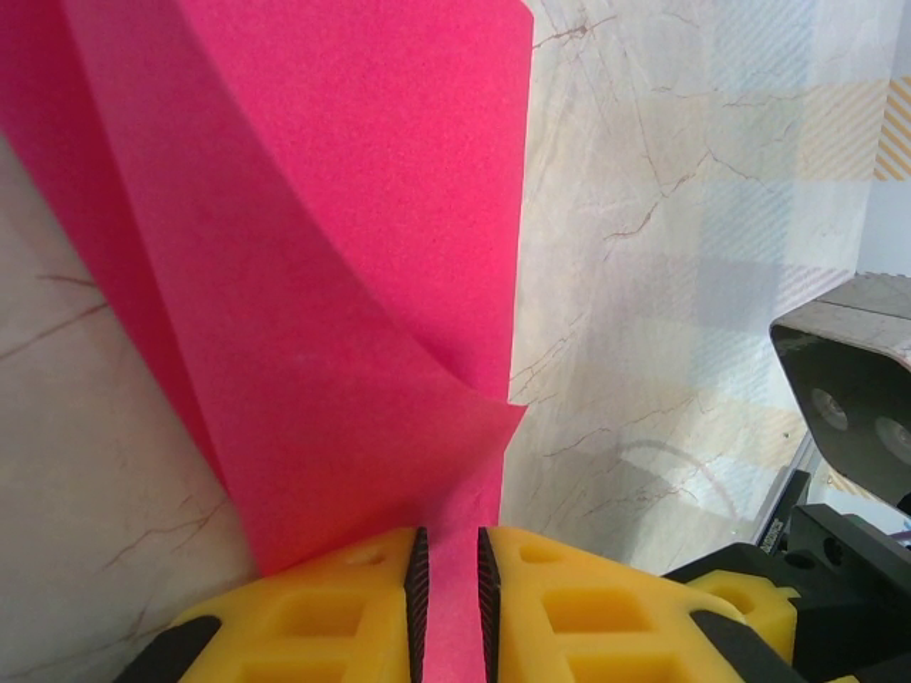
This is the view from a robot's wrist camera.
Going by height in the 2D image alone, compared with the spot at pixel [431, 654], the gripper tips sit higher.
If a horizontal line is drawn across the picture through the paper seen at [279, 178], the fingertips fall below it.
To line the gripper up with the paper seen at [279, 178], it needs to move 2.0 centimeters left.
